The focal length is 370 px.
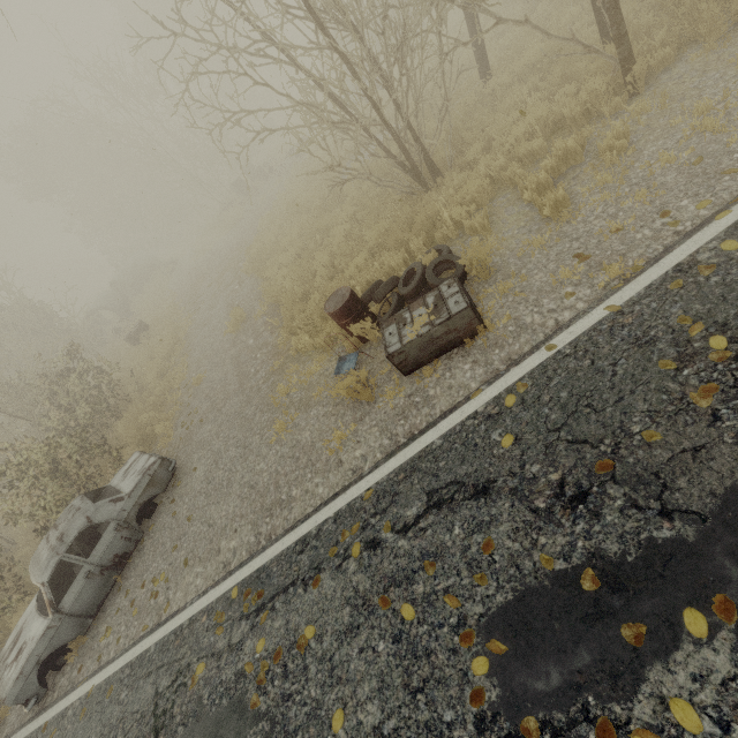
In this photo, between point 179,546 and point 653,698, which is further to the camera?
point 179,546

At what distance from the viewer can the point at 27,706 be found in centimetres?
604

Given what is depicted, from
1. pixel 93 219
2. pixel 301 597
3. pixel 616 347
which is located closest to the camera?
pixel 616 347

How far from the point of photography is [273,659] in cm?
381

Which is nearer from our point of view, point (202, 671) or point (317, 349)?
point (202, 671)

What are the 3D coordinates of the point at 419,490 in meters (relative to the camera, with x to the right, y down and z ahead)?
(0.54, 1.30, 3.94)

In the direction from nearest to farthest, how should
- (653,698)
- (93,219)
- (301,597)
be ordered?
1. (653,698)
2. (301,597)
3. (93,219)

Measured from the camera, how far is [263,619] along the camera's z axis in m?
4.20

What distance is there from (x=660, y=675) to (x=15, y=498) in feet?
37.7

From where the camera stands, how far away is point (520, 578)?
289cm

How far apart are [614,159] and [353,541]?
609 cm

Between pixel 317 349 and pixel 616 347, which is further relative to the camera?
pixel 317 349

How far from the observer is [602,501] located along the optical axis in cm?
285

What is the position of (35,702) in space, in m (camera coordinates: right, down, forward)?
(-5.48, 5.48, 6.05)

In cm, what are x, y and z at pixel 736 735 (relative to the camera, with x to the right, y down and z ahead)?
(190, 189, 190)

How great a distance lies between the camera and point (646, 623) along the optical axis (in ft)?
7.63

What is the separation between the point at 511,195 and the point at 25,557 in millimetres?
16360

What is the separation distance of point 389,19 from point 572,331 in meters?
6.44

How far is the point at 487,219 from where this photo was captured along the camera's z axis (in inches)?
240

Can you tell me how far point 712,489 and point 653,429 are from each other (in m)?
0.54

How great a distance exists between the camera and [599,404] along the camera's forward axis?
3.29 metres

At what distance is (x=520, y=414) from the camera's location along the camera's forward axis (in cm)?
372

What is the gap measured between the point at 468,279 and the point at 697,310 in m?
2.94
